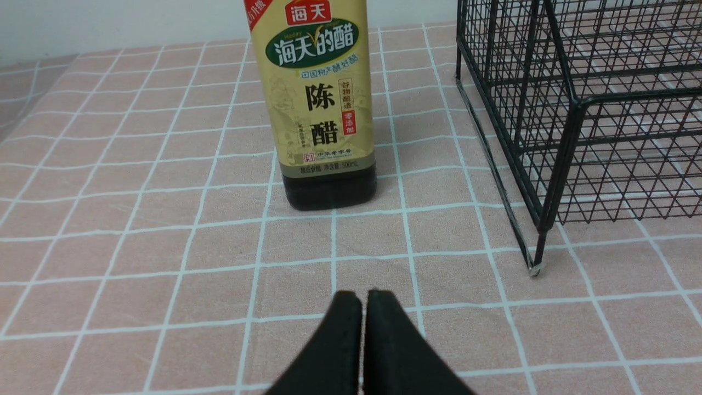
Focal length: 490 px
Does the spot at <586, 292> fall at a range of less than 41 cm from the camera? Write 1 for yes and 0 for no.

1

What distance is the spot at <474, 23> from the camera at? In cm, please. Roughly is fine. Digits only.

40

If you measured from the camera, how much farther would the spot at <597, 190> be than the spot at <598, 102>? In cm, please. Roughly is fine. Digits only.

13

Determine whether the spot at <58, 30> is located at a distance greater than 110 cm from the camera. Write 1 for yes and 0 for no.

0

